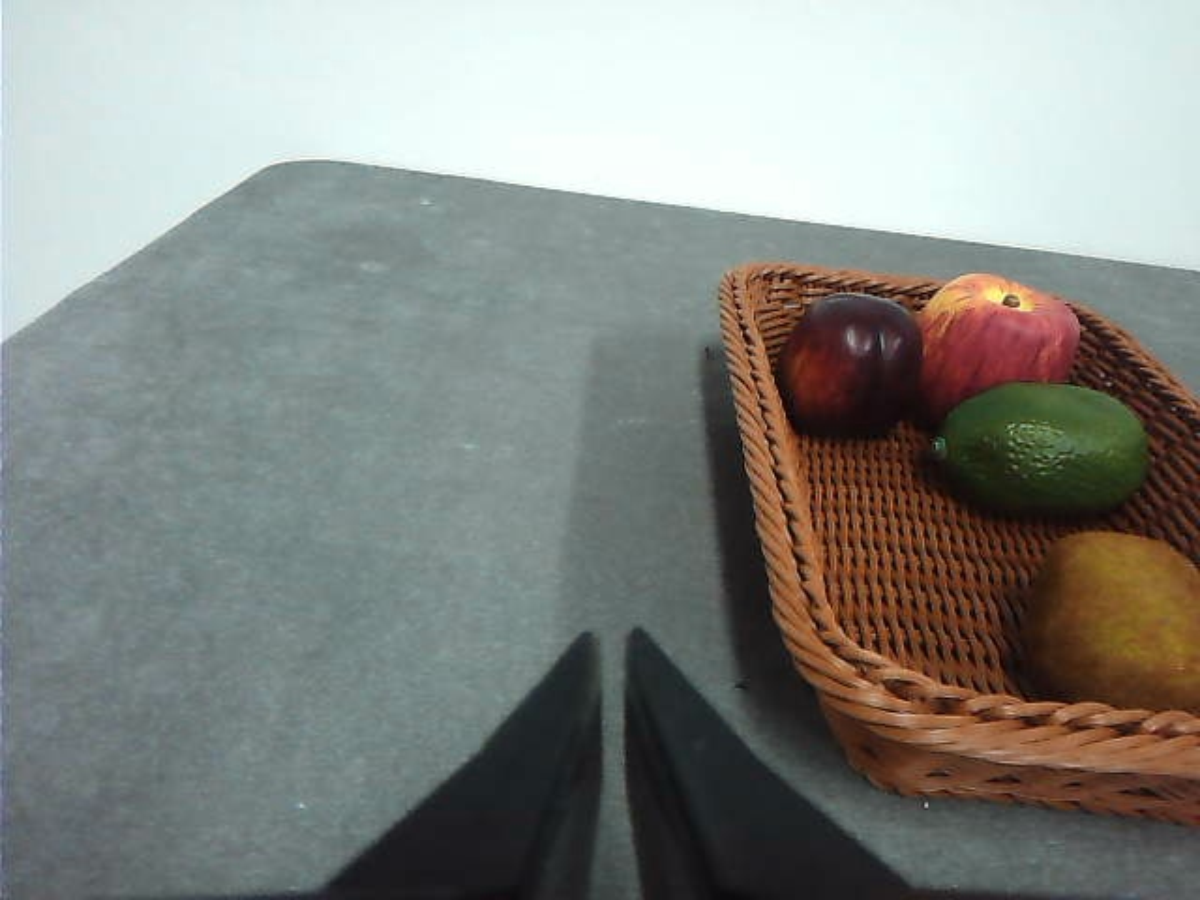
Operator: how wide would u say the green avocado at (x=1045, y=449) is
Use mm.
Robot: I'd say 53 mm.
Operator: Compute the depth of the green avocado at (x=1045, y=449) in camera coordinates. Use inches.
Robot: 12.9 in from the camera.
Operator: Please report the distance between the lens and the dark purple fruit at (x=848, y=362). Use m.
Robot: Approximately 0.366 m.
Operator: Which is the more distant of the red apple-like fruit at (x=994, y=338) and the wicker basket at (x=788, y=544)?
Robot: It would be the red apple-like fruit.
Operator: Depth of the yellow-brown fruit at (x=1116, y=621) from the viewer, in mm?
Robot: The camera is 246 mm from the yellow-brown fruit at (x=1116, y=621).
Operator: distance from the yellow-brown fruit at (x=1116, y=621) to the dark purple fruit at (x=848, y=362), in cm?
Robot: About 15.5 cm.
